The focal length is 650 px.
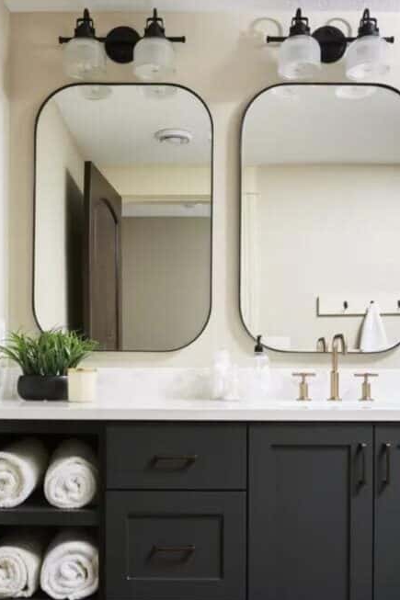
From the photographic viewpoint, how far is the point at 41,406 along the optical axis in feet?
5.89

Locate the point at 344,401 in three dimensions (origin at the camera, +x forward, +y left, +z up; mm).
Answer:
(2235, -501, -351)

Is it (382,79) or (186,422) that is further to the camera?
(382,79)

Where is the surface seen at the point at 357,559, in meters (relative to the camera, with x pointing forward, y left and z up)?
(1.68, -0.42, -0.69)

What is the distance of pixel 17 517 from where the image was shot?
172cm

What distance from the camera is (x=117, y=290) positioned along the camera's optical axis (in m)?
2.30

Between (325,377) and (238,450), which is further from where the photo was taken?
(325,377)

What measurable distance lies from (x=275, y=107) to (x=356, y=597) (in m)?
1.63

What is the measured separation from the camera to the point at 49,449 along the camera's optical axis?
2.00m

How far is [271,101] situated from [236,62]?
0.19 m

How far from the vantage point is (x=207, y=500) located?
1.71 meters

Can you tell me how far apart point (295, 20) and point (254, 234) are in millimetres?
707

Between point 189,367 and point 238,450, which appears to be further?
point 189,367

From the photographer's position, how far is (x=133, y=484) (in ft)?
5.64

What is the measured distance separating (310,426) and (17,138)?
145 centimetres

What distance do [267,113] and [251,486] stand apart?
1.32 meters

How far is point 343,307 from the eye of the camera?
7.50 feet

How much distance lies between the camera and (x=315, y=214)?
2.32 m

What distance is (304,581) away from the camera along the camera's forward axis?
66.2 inches

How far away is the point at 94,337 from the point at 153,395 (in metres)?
0.29

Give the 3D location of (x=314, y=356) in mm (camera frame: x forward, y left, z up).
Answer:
(2280, -404, -201)
